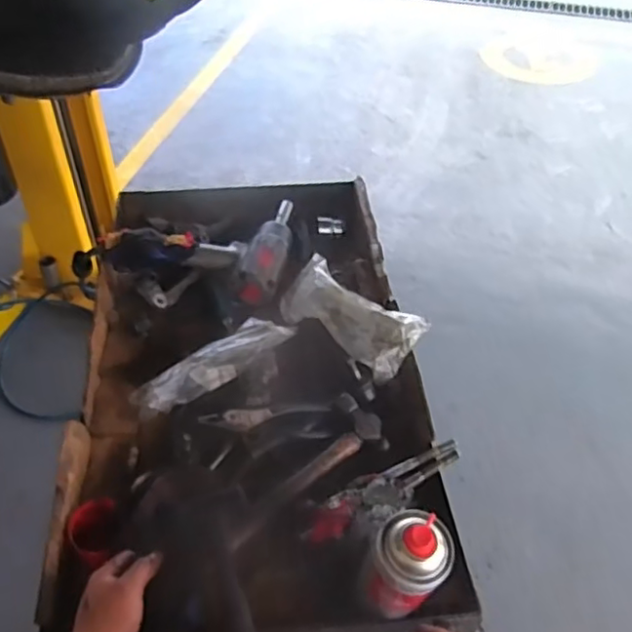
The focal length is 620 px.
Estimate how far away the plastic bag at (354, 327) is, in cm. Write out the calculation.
Opposite edges: (295, 278), (407, 356)
Actual size across the view: about 20.6 cm
Size in the image = sqrt((407 - 295)^2 + (356 - 278)^2) = 136 px
Depth = focal length * actual size / size in the image = 620 * 20.6 / 136 = 93.9 cm
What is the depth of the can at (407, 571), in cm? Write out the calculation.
Opposite edges: (406, 509), (406, 616)
Actual size across the view: about 9.9 cm
Size in the image = 616 - 509 = 107 px
Depth = focal length * actual size / size in the image = 620 * 9.9 / 107 = 57.4 cm
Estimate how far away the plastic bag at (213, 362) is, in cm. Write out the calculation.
Opposite edges: (141, 414), (285, 326)
Actual size across the view: about 24.3 cm
Size in the image = sqrt((285 - 141)^2 + (414 - 326)^2) = 169 px
Depth = focal length * actual size / size in the image = 620 * 24.3 / 169 = 89.1 cm
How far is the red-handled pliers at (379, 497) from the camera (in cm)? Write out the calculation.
Opposite edges: (309, 541), (455, 440)
Actual size across the view: about 21.0 cm
Size in the image = sqrt((455 - 309)^2 + (541 - 440)^2) = 178 px
Depth = focal length * actual size / size in the image = 620 * 21.0 / 178 = 73.1 cm
